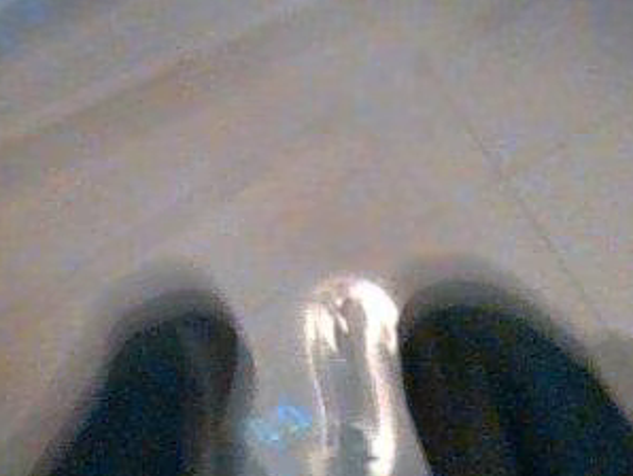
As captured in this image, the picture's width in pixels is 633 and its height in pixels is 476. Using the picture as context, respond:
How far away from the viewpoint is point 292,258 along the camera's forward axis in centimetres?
65.1

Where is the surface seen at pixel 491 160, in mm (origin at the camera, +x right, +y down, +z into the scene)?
(134, -60, 682)

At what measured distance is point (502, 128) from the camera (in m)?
0.687

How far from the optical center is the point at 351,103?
67.1 cm

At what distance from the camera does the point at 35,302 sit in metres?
0.628

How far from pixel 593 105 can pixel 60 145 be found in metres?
0.419

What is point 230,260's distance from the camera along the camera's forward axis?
646 millimetres

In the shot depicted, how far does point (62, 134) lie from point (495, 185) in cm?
33.4

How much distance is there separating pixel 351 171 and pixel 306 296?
0.334 ft

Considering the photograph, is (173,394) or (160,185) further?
(160,185)

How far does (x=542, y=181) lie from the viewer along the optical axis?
68.6 cm

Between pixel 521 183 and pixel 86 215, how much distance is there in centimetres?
33.5

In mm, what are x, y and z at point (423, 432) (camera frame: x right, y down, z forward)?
(11, 20, 90)

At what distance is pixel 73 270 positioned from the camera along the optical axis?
63.4cm

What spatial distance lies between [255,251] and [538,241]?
21.7 centimetres

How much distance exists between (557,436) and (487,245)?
612 mm

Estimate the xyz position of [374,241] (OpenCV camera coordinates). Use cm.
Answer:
(4.3, 0.3, 66.0)

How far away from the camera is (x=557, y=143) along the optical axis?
2.274 ft

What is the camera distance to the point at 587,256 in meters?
0.682

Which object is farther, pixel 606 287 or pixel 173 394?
pixel 606 287
